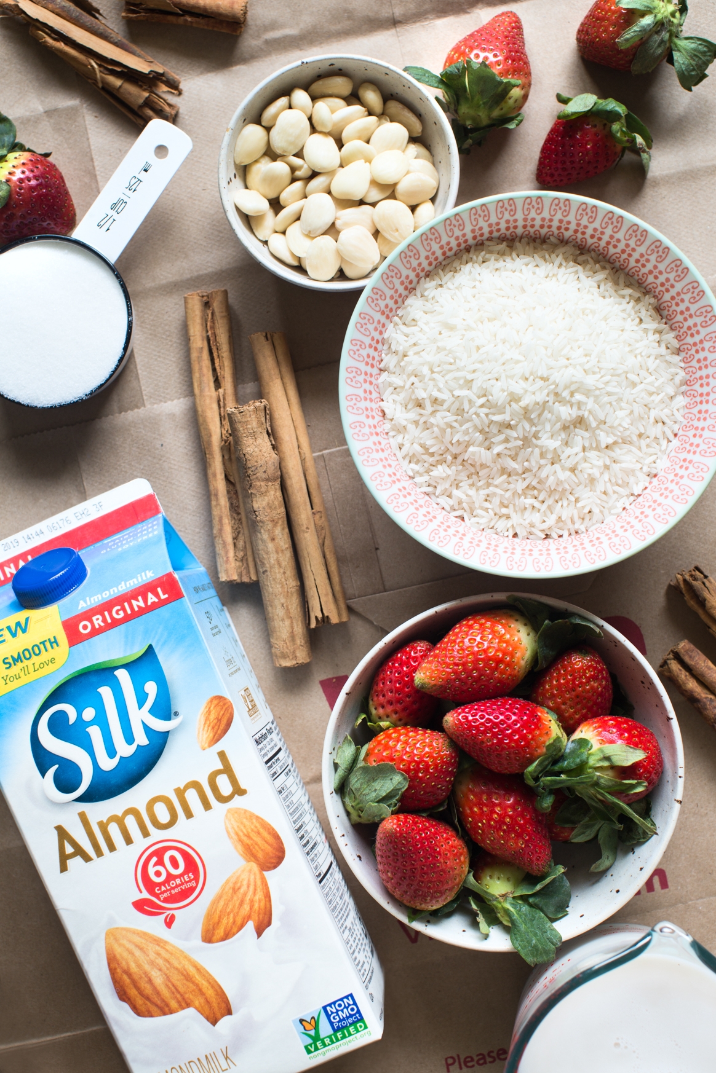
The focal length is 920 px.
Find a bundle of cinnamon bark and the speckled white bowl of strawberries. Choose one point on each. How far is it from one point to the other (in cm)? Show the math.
Bundle of cinnamon bark: at (262, 481), depth ≈ 44.3 cm
Speckled white bowl of strawberries: at (564, 853), depth ≈ 42.6 cm
Offset in the image plane ≈ 22.3 cm
Depth offset = 44.3 − 42.6 = 1.7 cm
Total distance = √(offset in the image plane² + depth offset²) = √(22.3² + 1.7²) = 22.4 cm
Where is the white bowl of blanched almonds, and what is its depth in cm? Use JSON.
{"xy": [335, 169], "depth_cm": 43.9}
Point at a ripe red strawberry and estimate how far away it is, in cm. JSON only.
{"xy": [484, 80], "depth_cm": 41.9}
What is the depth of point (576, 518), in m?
0.413
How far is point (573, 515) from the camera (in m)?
0.412
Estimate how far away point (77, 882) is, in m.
0.386
